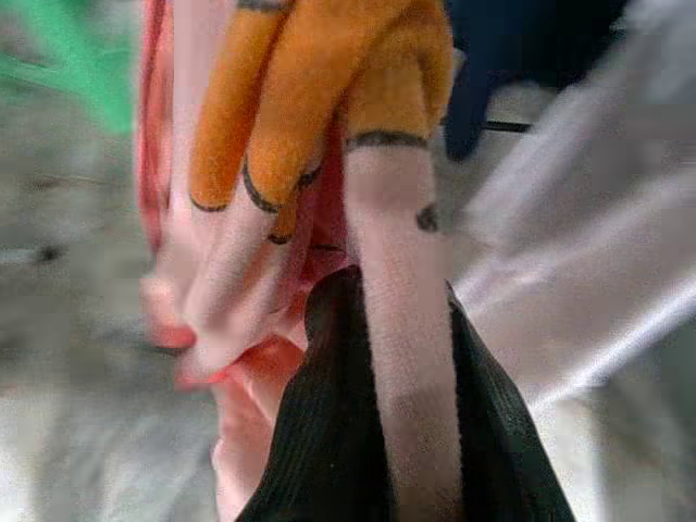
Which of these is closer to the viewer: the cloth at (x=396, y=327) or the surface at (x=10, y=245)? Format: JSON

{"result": "cloth at (x=396, y=327)"}

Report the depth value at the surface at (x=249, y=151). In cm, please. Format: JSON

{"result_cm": 6.4}

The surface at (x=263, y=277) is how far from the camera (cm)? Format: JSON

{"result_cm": 8.2}

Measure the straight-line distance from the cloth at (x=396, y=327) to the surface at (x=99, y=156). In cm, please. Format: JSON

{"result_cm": 96.7}

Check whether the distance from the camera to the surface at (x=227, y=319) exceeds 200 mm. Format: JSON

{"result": false}

